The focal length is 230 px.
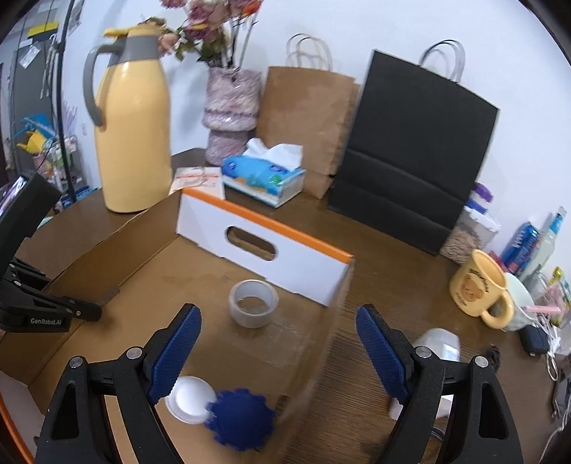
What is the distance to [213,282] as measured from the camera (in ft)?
0.801

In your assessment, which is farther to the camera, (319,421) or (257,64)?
(257,64)

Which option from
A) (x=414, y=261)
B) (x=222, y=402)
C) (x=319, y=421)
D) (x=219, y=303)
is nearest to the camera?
(x=222, y=402)

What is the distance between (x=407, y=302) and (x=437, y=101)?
32.3cm

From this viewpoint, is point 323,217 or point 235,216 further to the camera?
point 323,217

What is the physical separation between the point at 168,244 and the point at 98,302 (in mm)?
123

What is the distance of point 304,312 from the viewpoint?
0.237 meters

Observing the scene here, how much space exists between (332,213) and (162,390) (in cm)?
40.4

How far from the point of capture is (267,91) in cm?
43.9

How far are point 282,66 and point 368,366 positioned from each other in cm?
54.6

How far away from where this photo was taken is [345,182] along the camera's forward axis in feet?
1.317

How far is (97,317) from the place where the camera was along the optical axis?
16.2 centimetres

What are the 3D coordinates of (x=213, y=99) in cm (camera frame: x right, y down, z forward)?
(-14.9, -28.2, 40.9)

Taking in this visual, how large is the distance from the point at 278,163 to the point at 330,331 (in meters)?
0.347

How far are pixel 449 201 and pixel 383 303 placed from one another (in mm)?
232

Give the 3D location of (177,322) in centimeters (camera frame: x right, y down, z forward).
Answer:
(-4.7, 3.9, 8.6)

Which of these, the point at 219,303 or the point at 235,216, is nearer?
the point at 219,303

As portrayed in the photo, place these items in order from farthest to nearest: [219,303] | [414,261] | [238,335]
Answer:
[414,261] > [219,303] > [238,335]

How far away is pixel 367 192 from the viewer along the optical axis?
1.289ft

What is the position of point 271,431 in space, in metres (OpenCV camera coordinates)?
(-0.009, 0.148, 0.122)

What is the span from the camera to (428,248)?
38.3 cm

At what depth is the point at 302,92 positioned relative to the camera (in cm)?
40.1

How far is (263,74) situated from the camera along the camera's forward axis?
44.8cm
